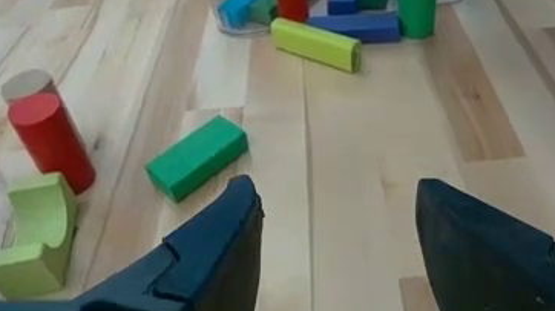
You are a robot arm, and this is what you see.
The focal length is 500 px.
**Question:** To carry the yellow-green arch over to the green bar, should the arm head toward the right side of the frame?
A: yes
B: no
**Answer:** A

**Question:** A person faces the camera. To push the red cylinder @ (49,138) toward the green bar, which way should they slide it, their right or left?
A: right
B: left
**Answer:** B

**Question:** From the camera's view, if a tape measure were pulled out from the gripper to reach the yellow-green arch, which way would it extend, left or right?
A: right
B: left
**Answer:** B

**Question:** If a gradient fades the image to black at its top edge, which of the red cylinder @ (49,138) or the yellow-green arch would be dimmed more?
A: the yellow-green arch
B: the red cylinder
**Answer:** B

